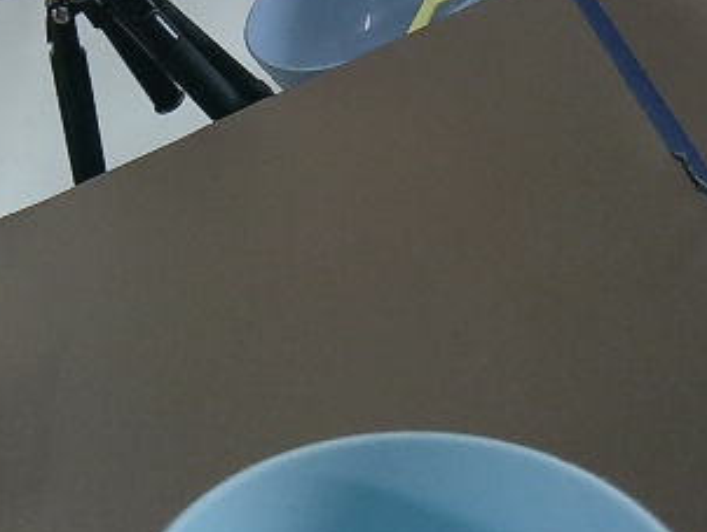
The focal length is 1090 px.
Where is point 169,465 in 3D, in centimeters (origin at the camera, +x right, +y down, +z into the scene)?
(-8.0, 8.6, 46.8)

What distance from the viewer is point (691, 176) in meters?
0.46

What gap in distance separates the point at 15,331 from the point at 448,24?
0.30 meters

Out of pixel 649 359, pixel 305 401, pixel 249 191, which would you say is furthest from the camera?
pixel 249 191

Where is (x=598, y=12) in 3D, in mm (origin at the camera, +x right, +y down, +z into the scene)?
(127, -132, 575)

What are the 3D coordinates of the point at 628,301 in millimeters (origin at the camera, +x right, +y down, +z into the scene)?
(108, 14, 428)

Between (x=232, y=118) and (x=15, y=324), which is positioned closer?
(x=15, y=324)

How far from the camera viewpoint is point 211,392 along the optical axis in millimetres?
491

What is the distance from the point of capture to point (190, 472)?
18.14 inches

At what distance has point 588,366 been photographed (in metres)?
0.41

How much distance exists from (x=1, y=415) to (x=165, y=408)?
0.338ft

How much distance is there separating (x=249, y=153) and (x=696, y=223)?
0.882 feet

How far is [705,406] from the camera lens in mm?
380

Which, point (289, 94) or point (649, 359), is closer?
point (649, 359)

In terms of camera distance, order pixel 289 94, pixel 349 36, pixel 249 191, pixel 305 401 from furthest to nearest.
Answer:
pixel 349 36
pixel 289 94
pixel 249 191
pixel 305 401

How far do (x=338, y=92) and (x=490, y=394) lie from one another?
10.20 inches

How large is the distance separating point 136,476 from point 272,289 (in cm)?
11.2

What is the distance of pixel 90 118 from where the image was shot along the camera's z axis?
71.5 cm

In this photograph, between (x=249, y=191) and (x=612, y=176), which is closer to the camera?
(x=612, y=176)

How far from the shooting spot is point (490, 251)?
48.2cm

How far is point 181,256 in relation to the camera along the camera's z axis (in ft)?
1.89

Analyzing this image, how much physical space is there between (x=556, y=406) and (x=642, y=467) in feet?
0.14

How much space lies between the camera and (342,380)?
463 mm
